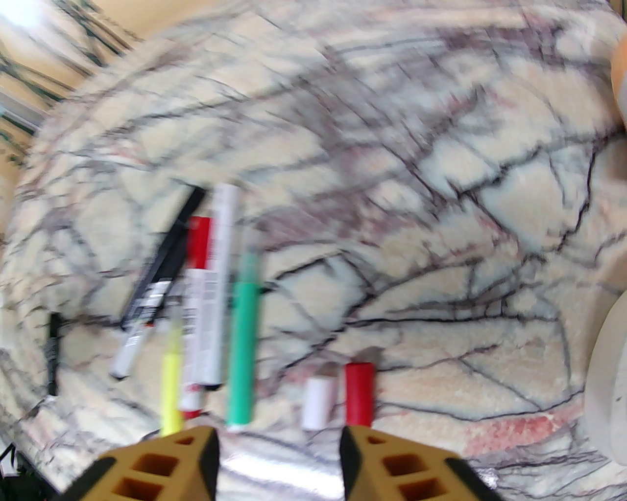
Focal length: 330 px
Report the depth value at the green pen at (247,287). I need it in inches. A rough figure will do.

Around 8 in.

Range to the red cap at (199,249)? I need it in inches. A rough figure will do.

9 in or so.

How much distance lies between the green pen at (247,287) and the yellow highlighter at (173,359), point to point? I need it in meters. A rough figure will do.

Approximately 0.08 m.

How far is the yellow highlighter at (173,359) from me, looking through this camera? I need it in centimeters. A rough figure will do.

Its depth is about 22 cm.

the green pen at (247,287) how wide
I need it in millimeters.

Roughly 16 mm.

